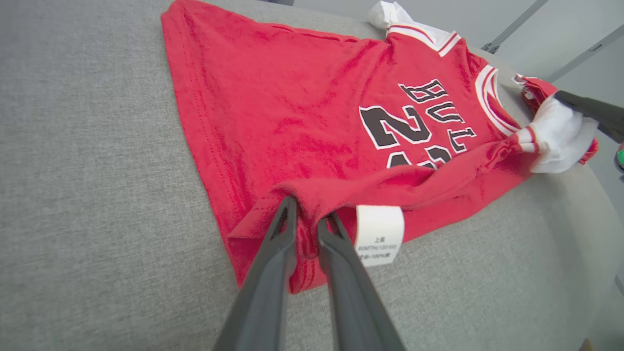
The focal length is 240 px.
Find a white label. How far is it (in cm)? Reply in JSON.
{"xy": [380, 218], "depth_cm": 11.4}
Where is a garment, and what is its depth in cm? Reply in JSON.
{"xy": [341, 121], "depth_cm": 20.2}
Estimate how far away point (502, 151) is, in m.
0.25
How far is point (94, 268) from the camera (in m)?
0.11
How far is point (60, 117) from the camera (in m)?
0.13
